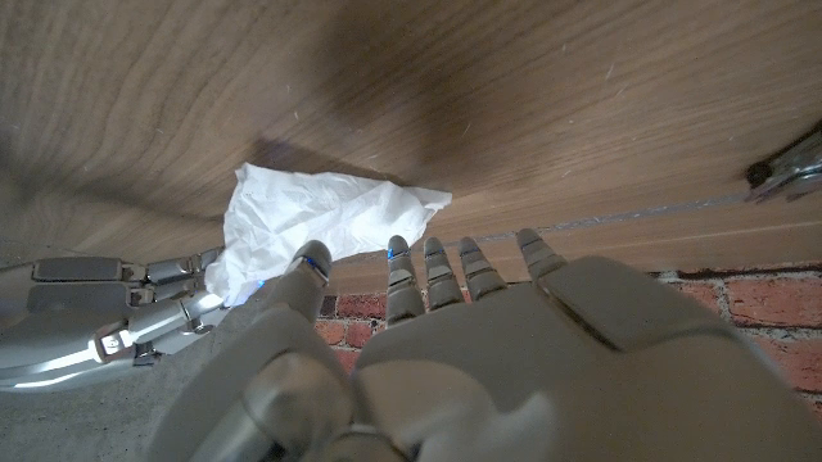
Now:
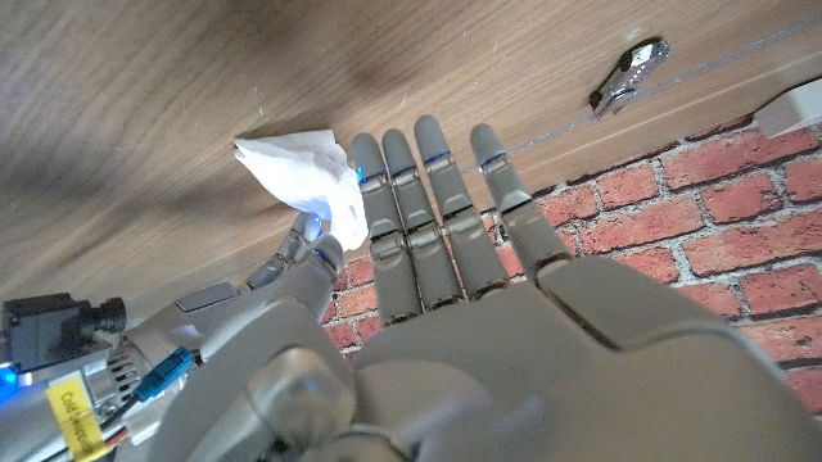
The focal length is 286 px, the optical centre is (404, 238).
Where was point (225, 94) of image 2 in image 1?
[255, 88]
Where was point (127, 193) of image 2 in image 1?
[175, 178]
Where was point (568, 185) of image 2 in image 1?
[679, 277]
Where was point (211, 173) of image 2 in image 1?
hidden
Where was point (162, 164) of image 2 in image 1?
[202, 156]
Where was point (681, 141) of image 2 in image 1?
out of view
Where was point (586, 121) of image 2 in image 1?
[732, 201]
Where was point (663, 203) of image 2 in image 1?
out of view
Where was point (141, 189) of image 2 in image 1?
[187, 177]
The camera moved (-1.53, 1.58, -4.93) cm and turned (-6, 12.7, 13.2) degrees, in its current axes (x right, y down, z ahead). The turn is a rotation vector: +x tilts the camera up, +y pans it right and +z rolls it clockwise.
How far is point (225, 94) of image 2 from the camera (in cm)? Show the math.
Same point in image 1: (255, 88)
Lens distortion: small, but non-square pixels can throw off triangulation
Estimated depth ~ 16.3 cm
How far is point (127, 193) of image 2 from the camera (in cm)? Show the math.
Same point in image 1: (175, 178)
Lens distortion: small
Without the rotation = (175, 178) rotated by (6, -12.7, -13.2) degrees = (24, 205)
Disparity in x = 24 - 127 = -103 px
Pixels from centre = 24 - 404 = -380 px
Depth = (focal length * move right - pixels from centre * move ahead) / disparity = (286 * (-1.53) - (-380) * (-4.93)) / (-103) = (-437.58 - 1873.4) / (-103) = -2310.98 / (-103) = 22.4 cm
